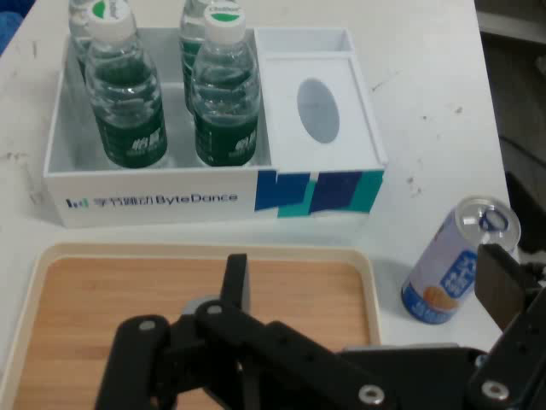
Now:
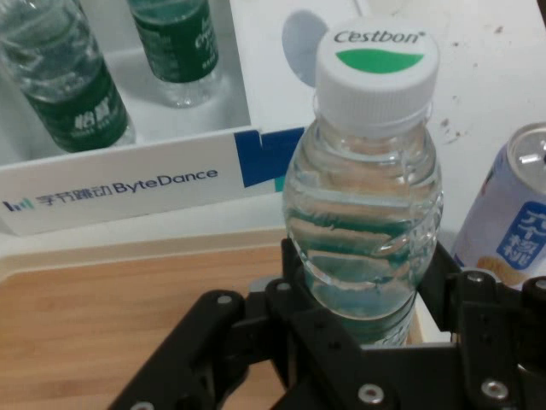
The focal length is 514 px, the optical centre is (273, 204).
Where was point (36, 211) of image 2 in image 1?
[89, 209]
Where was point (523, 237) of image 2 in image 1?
[459, 275]
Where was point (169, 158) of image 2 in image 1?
[204, 182]
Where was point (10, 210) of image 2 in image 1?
[69, 206]
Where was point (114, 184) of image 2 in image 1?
[157, 197]
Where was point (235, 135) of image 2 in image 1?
[259, 172]
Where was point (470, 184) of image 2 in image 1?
[424, 230]
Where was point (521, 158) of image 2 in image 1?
[464, 220]
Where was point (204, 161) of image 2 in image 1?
[230, 187]
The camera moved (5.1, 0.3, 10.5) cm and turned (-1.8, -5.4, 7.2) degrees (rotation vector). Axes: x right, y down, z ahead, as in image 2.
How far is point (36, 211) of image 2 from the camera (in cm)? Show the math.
Match in image 1: (89, 209)
Lens distortion: small
Without the rotation = (89, 209) rotated by (1.8, 5.4, -7.2) degrees = (143, 212)
Shift in x = 143 - 36 = 107 px
Pixels from centre = 143 - 273 = -130 px
Depth = (focal length · move right - pixels from centre · move ahead) / shift = (514 · 5.1 - (-130) · 10.5) / 107 = (2621.4 - (-1365)) / 107 = 3986.4 / 107 = 37.3 cm
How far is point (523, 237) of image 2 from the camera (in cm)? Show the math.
Match in image 1: (459, 275)
Lens distortion: small
Without the rotation = (459, 275) rotated by (1.8, 5.4, -7.2) degrees = (522, 233)
Shift in y = 233 - 237 = -4 px, too small to triangulate
Estimated depth ≈ 27.7 cm
